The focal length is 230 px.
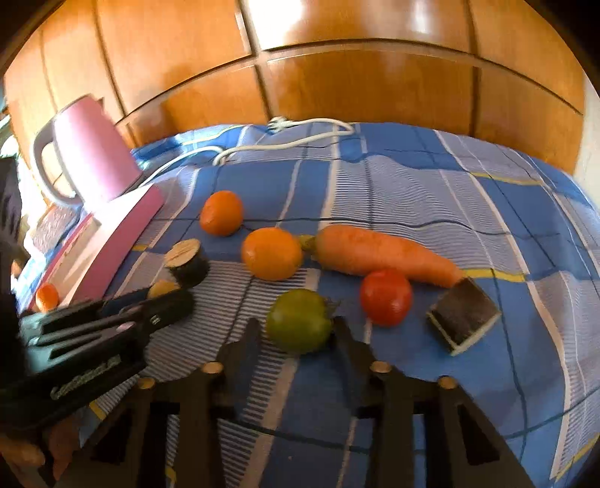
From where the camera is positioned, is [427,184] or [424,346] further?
[427,184]

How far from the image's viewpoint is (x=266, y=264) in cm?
13.9

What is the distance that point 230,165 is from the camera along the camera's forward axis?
260mm

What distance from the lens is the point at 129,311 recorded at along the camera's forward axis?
0.300 feet

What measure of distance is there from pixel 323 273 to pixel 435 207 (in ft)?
0.40

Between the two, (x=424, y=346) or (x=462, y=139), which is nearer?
(x=424, y=346)

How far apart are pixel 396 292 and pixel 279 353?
0.07m

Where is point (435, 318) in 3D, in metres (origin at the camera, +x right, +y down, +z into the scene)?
(0.067, 0.027, 0.093)

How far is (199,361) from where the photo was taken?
0.12m

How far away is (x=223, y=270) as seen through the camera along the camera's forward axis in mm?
165

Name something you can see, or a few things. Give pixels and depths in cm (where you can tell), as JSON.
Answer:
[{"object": "carrot", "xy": [382, 253], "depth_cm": 12.3}, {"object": "orange fruit", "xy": [47, 296]}, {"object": "green fruit", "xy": [299, 321], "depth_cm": 10.3}, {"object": "pink kettle", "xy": [90, 150]}, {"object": "red tomato", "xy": [386, 296], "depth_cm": 10.8}]

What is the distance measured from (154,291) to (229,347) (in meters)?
0.09

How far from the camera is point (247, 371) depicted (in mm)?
84

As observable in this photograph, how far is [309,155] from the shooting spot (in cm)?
27.2

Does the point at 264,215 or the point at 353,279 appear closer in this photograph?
the point at 353,279

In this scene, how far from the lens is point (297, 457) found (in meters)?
0.07

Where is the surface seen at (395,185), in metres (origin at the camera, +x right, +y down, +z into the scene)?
(0.098, -0.074, 0.201)

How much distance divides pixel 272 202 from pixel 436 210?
0.15 m
